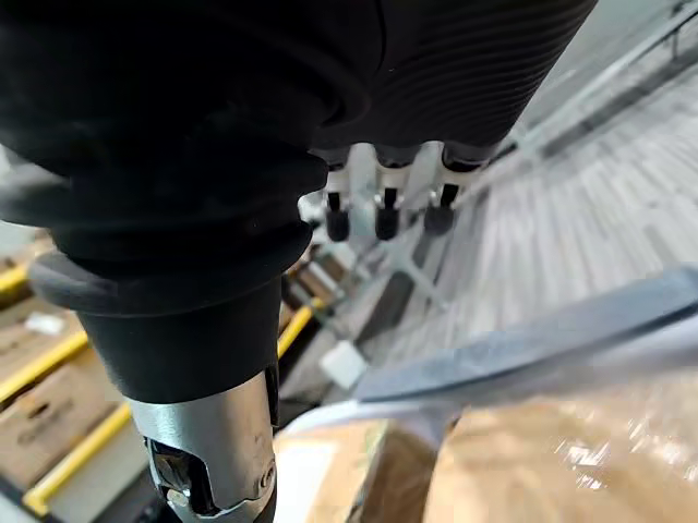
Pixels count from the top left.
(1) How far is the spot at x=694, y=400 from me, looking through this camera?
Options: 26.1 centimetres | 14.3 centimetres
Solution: 14.3 centimetres
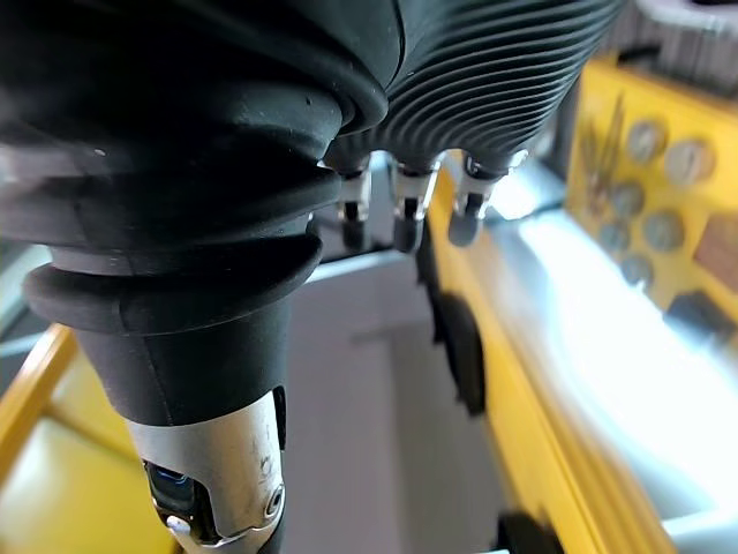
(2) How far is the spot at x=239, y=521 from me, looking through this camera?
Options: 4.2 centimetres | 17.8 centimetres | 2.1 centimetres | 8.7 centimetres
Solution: 8.7 centimetres
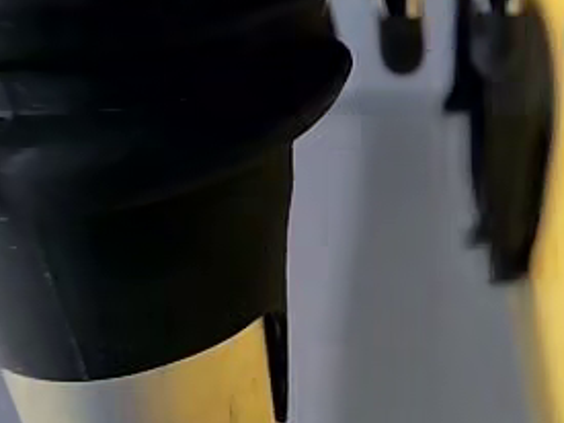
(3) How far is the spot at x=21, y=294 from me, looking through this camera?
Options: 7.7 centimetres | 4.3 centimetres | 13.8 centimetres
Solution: 7.7 centimetres
